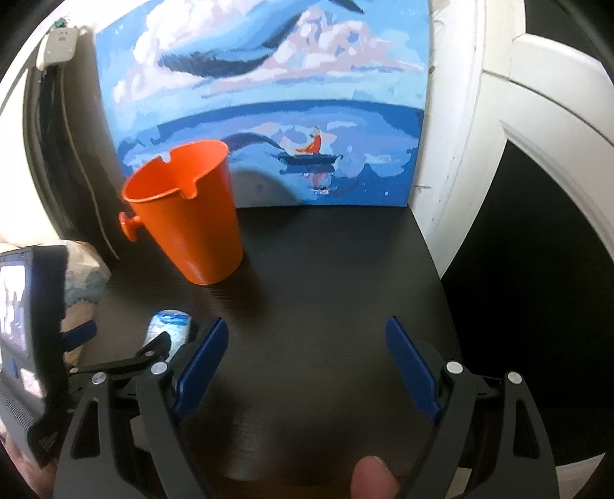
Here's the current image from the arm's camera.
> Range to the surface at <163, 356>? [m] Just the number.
0.147
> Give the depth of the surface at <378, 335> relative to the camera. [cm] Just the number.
23.5
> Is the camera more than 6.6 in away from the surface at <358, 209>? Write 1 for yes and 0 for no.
1
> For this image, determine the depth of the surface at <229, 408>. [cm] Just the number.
18.8
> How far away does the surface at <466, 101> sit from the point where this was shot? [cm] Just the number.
24.3
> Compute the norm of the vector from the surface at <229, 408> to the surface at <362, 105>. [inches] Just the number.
15.0
